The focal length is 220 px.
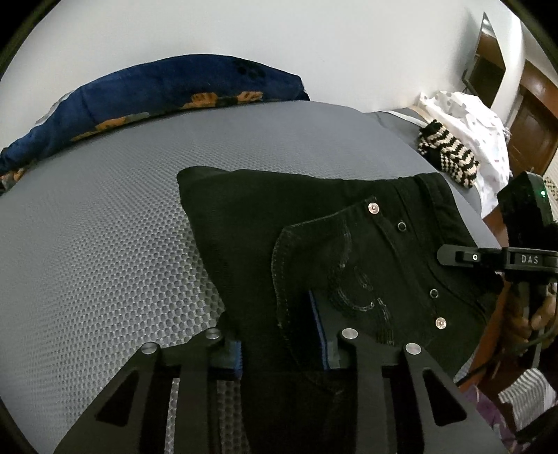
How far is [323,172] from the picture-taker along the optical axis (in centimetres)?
28.3

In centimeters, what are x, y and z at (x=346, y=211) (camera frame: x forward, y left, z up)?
(15.3, -4.9, 1.6)

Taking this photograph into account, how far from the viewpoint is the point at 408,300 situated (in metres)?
0.12

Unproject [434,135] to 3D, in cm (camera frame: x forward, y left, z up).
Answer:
(54.8, -53.1, 34.2)

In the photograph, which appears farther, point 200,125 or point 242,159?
point 200,125

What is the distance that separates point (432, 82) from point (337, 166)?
93.6 cm

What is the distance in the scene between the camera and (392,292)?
0.417 feet

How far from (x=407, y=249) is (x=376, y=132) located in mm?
433

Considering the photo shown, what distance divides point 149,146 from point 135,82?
15.6 centimetres

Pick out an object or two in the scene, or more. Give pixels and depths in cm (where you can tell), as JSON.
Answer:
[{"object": "grey mesh mattress", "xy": [105, 227]}, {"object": "wooden door", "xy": [533, 122]}, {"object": "blue floral blanket", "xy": [157, 94], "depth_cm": 28.2}]

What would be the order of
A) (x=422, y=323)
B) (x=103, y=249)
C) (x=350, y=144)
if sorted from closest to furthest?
(x=422, y=323), (x=103, y=249), (x=350, y=144)

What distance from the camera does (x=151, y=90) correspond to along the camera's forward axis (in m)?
0.27

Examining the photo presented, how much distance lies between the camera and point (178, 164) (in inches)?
9.57

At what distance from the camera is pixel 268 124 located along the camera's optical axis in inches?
13.83

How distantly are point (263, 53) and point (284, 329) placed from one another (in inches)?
21.91

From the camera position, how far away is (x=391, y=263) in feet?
0.46

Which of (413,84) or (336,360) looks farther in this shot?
(413,84)

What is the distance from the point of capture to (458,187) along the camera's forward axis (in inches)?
19.73
